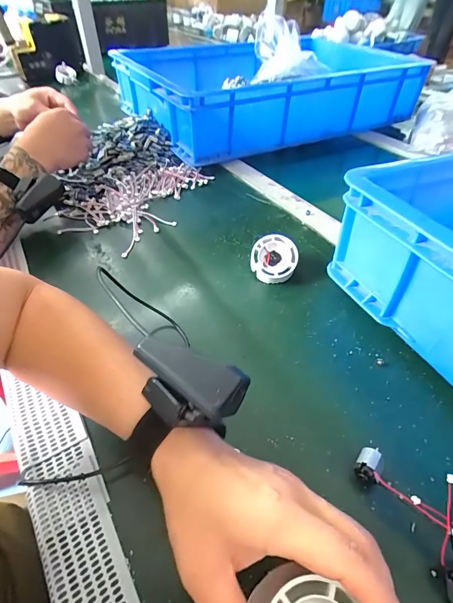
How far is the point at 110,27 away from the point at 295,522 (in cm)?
178.8

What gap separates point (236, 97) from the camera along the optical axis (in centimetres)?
58.5

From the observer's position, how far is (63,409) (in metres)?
0.32

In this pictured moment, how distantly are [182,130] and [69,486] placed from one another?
1.925 ft

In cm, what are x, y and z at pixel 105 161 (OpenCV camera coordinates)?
(-22.8, -26.5, 65.4)

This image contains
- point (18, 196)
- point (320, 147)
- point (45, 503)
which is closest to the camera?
point (45, 503)

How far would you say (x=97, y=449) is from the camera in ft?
0.98

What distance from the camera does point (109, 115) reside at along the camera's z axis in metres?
1.09

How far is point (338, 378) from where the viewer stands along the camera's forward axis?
336 mm

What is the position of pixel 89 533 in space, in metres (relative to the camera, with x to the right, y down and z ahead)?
(-0.101, 0.171, 0.256)

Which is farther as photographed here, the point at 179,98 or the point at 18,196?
the point at 179,98

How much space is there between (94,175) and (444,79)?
1089 millimetres

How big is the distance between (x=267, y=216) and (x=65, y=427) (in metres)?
0.38

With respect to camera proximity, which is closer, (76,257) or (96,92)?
(76,257)

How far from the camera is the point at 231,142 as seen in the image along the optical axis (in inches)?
26.15

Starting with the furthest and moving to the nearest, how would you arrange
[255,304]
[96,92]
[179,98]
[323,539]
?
1. [96,92]
2. [179,98]
3. [255,304]
4. [323,539]

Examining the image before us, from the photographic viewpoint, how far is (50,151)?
479 millimetres

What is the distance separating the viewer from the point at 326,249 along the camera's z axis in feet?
1.51

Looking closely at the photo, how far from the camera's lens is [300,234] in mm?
490

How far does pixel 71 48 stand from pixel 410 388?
1326mm

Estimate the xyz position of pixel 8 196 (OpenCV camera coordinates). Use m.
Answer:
(-0.292, -0.141, 0.465)

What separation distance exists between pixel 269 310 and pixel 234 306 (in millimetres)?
41

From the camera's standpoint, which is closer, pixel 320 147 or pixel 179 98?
pixel 179 98
